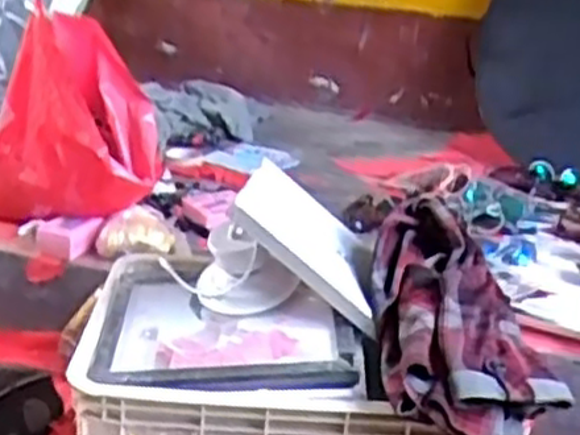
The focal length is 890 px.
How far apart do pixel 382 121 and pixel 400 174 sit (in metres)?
0.767

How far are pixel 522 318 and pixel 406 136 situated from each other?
1.432 metres

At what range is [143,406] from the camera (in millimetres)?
918

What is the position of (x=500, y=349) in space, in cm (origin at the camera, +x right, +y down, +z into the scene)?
(22.6, 14.2, 94.5)

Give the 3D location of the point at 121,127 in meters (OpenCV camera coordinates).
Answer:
(-0.301, -0.161, 1.609)

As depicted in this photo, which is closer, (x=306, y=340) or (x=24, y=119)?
(x=306, y=340)

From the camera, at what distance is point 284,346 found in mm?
998

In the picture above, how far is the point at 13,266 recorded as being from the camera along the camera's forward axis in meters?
1.588

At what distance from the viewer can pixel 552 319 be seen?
1404 mm

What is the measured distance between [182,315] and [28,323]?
2.059 feet

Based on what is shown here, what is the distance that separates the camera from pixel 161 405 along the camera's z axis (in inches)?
36.15

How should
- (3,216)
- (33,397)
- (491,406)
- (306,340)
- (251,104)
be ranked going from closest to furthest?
(491,406) → (306,340) → (33,397) → (3,216) → (251,104)

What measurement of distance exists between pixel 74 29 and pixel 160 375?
2.855 ft

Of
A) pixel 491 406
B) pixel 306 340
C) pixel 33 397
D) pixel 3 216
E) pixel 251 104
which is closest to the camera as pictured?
pixel 491 406

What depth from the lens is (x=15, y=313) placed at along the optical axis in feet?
5.258

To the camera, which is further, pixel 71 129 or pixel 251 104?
pixel 251 104

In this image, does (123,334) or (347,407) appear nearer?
(347,407)

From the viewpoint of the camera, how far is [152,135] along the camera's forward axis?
1.656 meters

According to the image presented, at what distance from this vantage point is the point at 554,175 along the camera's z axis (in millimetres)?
2140

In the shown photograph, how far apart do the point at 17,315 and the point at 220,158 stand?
73.7 cm

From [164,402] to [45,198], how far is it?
2.620 ft

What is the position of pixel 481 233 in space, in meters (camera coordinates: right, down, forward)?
(0.385, 0.033, 1.772)

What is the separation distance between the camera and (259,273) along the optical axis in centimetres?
105.1
